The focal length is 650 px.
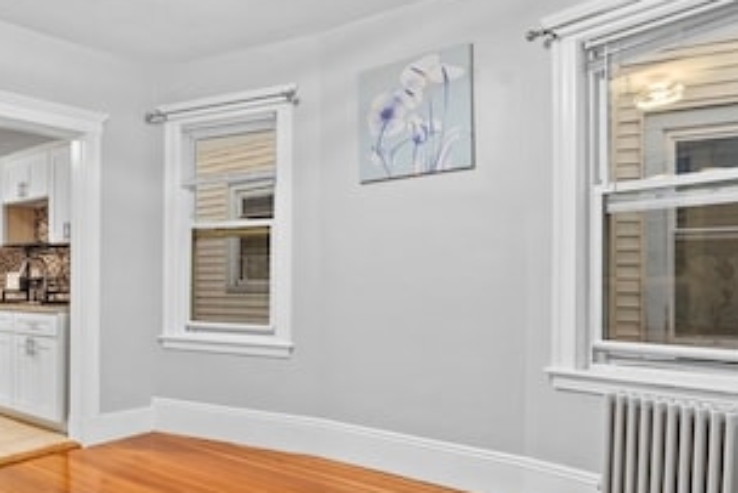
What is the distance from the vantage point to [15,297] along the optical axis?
5.46 m

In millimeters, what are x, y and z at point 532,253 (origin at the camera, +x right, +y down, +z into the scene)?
(749, 43, 3507)

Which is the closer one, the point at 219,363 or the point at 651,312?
the point at 651,312

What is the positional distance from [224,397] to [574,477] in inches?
85.6

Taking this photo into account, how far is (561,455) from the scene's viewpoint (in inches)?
132

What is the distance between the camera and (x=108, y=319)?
13.6 ft

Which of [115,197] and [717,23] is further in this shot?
[115,197]

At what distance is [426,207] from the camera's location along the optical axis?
12.5 ft

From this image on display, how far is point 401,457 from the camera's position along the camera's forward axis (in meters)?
3.81

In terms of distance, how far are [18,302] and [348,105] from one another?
11.1 ft

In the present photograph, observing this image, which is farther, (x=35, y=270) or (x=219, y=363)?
(x=35, y=270)

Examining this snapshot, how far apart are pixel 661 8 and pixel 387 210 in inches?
61.5

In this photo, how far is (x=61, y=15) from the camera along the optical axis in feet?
11.6

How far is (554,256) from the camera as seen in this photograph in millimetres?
3424

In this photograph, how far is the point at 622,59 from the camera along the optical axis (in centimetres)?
338

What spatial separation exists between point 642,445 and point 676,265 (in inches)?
32.1

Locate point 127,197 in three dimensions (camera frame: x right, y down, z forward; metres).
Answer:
(-1.72, -0.35, 4.32)

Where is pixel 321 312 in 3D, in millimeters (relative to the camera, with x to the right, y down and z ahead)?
(-337, 418, 4141)

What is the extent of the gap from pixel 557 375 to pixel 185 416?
247 centimetres

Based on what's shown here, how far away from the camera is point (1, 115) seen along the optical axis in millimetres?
3474

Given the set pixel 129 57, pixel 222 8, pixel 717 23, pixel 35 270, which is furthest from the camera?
pixel 35 270

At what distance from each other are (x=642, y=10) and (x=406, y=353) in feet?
6.46

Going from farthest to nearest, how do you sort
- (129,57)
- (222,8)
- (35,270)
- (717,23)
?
(35,270) > (129,57) > (222,8) > (717,23)
